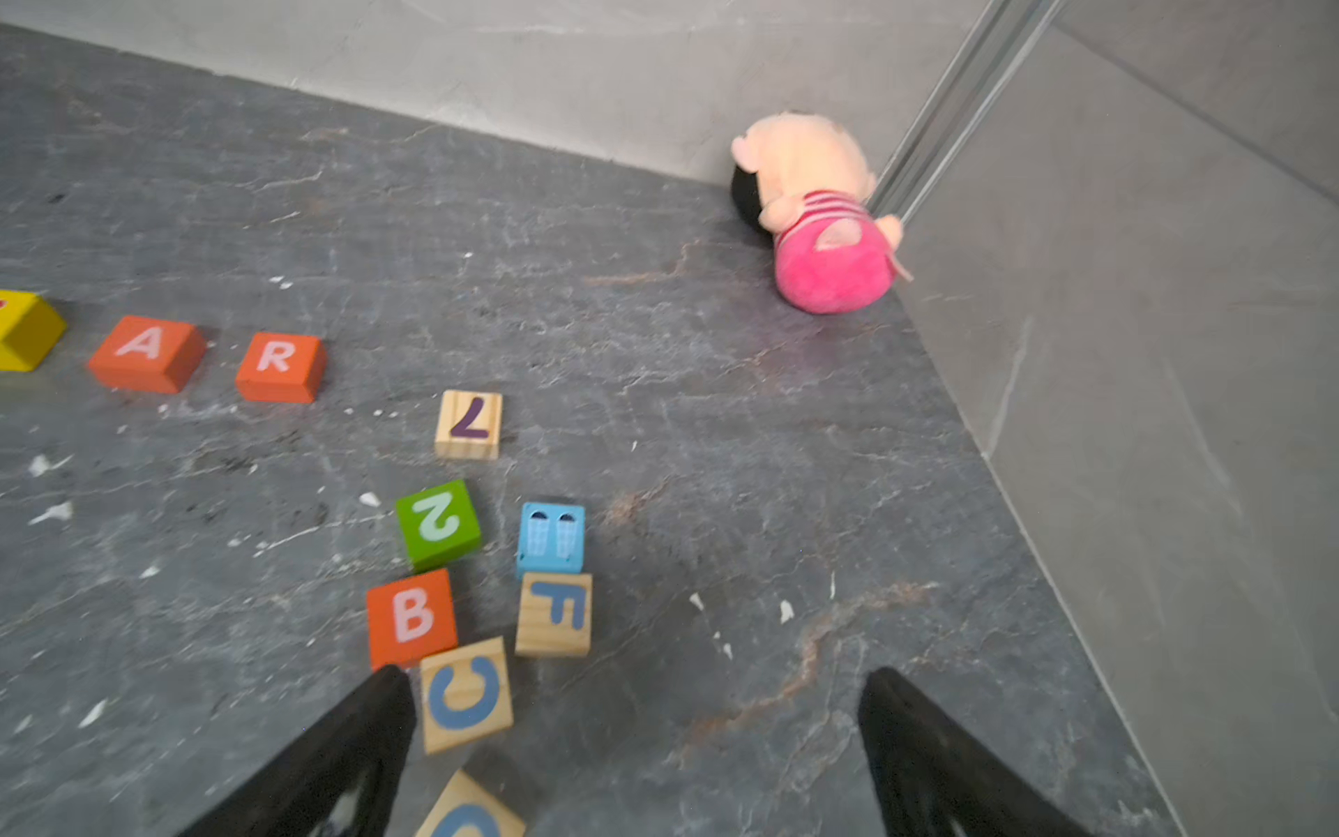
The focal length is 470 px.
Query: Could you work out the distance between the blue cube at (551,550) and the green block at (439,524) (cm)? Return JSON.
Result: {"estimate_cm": 4.9}
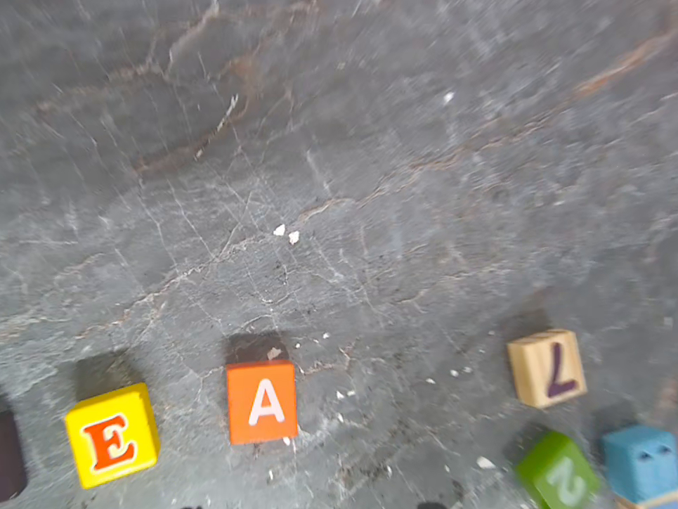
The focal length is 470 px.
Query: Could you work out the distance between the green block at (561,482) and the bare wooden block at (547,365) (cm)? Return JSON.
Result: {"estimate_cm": 5.4}
